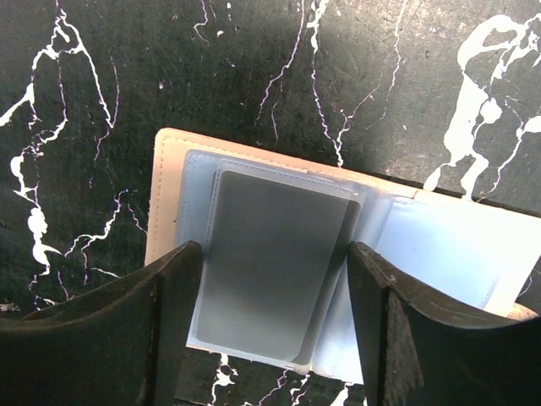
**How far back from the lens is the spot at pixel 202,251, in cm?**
around 15.2 cm

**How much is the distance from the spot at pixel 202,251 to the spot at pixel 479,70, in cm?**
around 12.4 cm

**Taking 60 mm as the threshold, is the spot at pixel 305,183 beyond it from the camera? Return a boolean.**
true

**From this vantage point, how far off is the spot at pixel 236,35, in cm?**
around 12.9 cm

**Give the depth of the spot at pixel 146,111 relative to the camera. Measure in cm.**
around 14.3 cm

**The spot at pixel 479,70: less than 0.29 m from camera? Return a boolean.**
true

